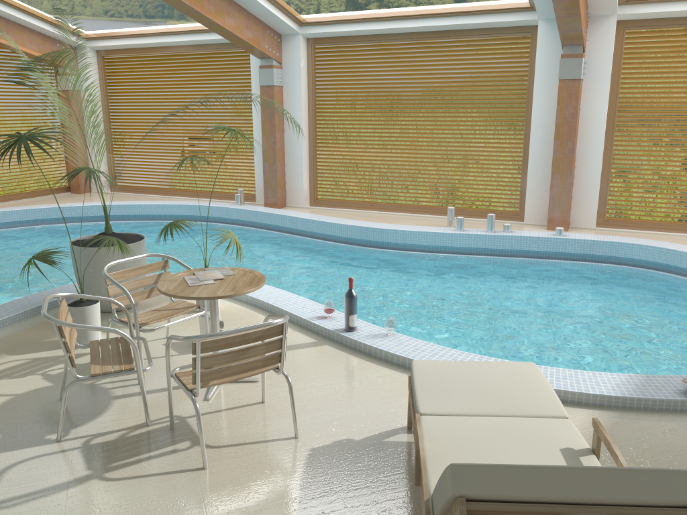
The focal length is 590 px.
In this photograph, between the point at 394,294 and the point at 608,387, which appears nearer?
the point at 608,387

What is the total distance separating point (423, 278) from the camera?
743cm

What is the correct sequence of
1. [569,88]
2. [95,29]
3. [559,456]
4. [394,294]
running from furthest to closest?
[95,29], [569,88], [394,294], [559,456]

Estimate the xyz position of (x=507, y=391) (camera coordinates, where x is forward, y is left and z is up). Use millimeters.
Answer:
(2979, -821, -670)

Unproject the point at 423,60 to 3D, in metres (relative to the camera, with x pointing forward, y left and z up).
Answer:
(9.99, -1.34, 3.31)

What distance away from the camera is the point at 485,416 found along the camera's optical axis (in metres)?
2.77

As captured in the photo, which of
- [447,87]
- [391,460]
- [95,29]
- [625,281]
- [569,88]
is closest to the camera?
[391,460]

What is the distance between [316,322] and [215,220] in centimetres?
657

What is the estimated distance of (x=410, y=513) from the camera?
2.75 m

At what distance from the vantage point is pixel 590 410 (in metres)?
3.69

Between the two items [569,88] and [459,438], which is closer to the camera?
[459,438]

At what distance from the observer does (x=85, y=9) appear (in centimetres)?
1676

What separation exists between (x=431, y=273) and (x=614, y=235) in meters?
3.04

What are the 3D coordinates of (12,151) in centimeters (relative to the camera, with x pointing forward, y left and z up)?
(403, 224, 72)

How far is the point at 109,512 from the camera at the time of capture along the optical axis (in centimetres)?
277

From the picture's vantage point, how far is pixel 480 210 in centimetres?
1022

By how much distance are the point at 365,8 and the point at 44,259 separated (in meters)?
14.8

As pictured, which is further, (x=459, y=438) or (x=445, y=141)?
(x=445, y=141)

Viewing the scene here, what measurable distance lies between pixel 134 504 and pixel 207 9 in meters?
7.55

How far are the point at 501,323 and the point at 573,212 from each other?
3997 millimetres

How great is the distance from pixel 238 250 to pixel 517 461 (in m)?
3.38

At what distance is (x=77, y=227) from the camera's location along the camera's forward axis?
1067cm

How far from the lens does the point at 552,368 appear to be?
4.08 m
